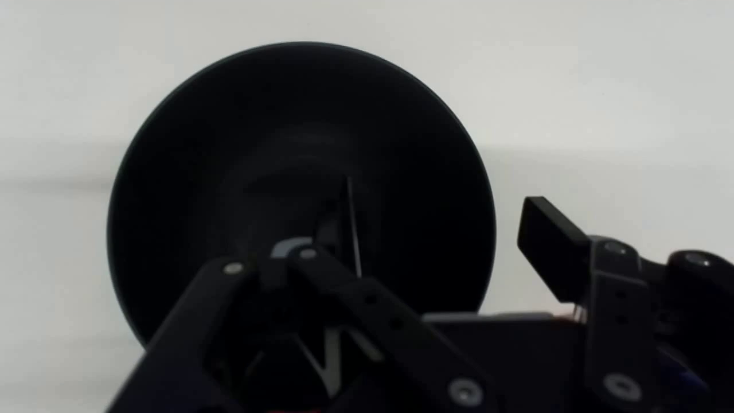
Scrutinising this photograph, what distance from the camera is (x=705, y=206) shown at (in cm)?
32.8

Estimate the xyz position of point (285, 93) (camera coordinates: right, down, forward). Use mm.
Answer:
(-51, -71, 259)

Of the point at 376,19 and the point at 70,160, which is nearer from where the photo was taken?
the point at 70,160

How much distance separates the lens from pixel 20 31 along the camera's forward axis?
1.012 ft

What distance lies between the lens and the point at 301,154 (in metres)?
0.29

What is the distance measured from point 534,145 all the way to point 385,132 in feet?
0.42

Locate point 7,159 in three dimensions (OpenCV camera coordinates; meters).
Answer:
(-0.246, -0.033, 0.287)

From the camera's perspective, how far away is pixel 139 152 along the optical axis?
0.722 feet

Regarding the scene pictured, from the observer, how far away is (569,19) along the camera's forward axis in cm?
35.9

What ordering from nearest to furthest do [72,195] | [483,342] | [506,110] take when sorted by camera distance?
[483,342]
[72,195]
[506,110]

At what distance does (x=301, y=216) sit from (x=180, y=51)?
160 mm

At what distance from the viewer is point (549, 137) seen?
0.33 meters

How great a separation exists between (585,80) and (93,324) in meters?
0.40

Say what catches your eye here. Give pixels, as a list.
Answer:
- thin rod [354,235]

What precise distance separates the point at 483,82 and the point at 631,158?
0.13m

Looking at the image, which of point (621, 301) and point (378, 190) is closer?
point (621, 301)

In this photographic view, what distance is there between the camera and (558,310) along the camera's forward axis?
0.975 ft

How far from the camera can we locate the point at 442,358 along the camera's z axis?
71 mm
